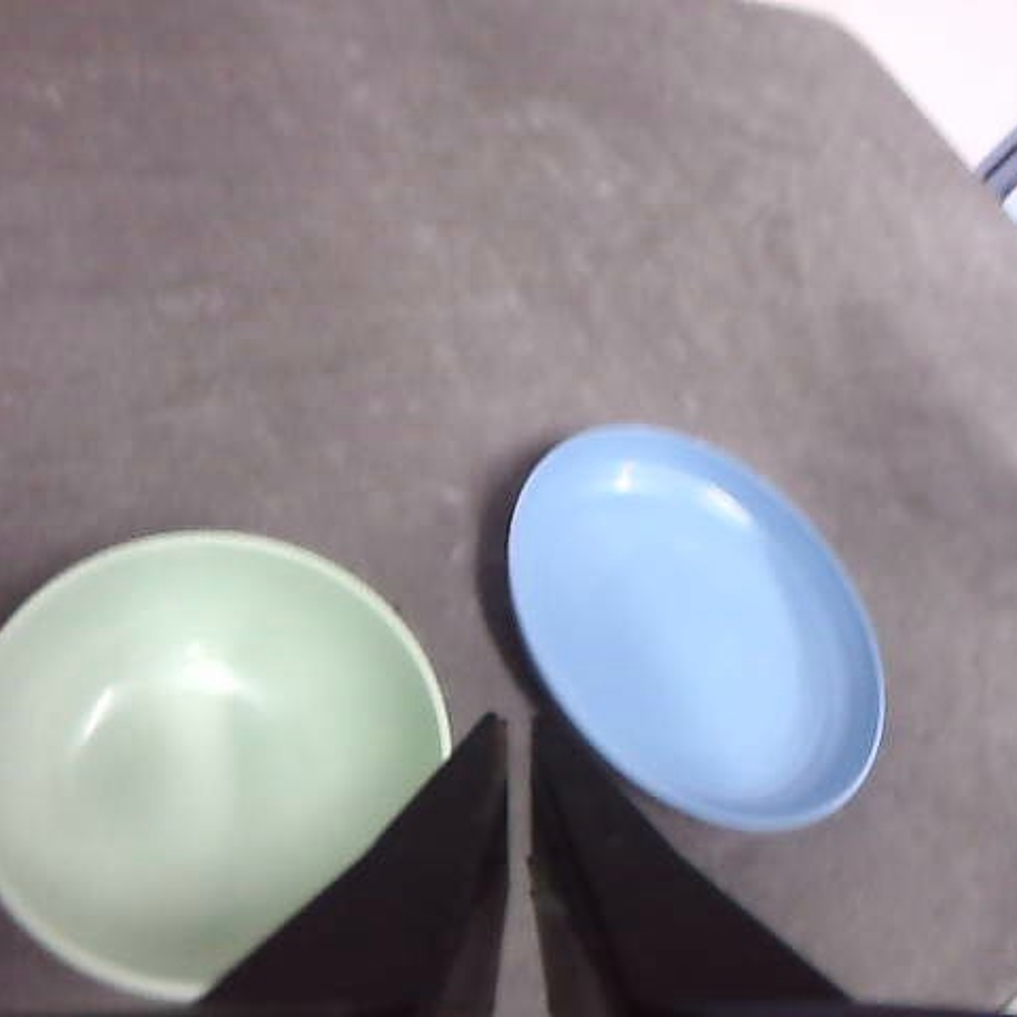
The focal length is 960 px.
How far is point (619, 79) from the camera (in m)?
0.75
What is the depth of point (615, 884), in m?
0.08
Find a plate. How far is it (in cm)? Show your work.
Pixel: (700, 634)
Edge pixels: (543, 461), (849, 795)
Span in the image = sqrt((849 - 543)^2 + (795 - 461)^2) = 453 px
Actual span: about 19.7 cm
Distance = focal length * actual span / span in the image = 960 * 19.7 / 453 = 41.7 cm
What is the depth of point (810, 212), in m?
0.77
